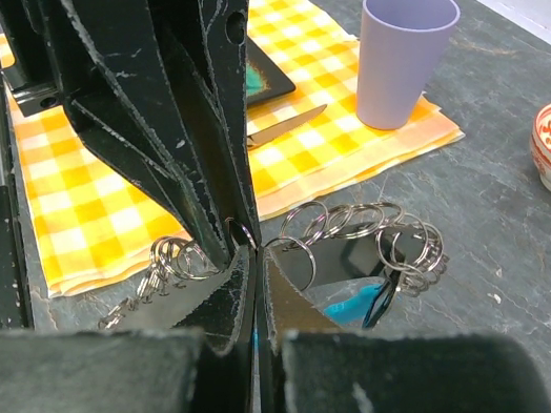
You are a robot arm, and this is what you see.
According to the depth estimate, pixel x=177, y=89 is 13.8 centimetres from the camera.
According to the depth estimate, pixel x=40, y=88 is 14.4 centimetres from the camera.
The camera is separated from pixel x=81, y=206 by 38.5 centimetres.
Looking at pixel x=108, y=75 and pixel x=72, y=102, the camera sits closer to pixel x=108, y=75.
